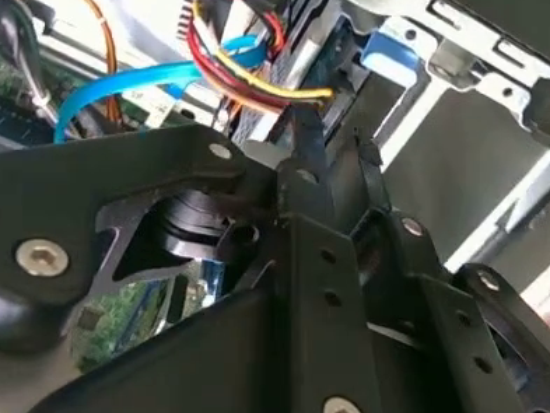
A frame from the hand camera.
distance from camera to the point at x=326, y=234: 3.8 in
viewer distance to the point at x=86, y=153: 3.6 in
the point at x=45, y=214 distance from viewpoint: 3.0 in
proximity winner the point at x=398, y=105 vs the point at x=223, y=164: the point at x=223, y=164
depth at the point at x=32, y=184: 3.2 in
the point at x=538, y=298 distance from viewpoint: 17.0 in
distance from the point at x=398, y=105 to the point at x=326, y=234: 3.6 in
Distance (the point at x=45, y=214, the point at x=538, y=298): 17.0 in
